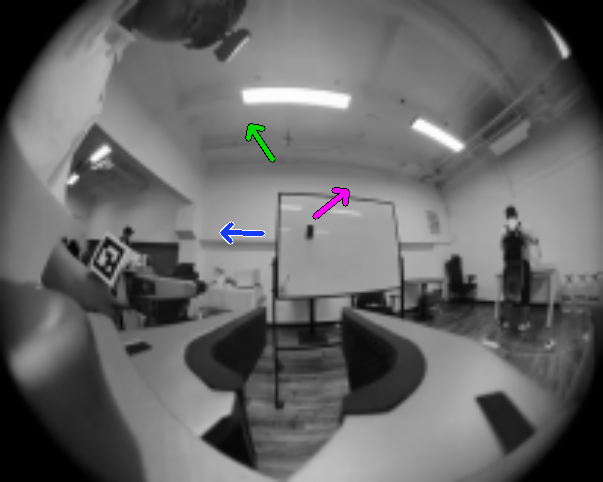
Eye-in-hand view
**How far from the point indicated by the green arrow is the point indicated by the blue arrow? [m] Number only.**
1.94

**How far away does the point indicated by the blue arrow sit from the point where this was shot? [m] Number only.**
2.36

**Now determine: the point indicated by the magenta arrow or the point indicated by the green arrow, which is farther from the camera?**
point indicated by the magenta arrow

